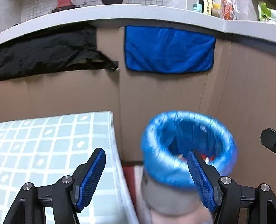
distance camera to the black bag at x=45, y=51 ... 44.6 cm
the black bag at x=45, y=51 distance from the pale green checked cloth at x=33, y=165 ... 42.2 cm
depth of the hanging blue towel at x=169, y=49 ... 48.6 cm
camera range to the white counter at x=121, y=14 ... 40.4 cm
camera depth of the round grey bin at x=169, y=200 ... 33.6 cm
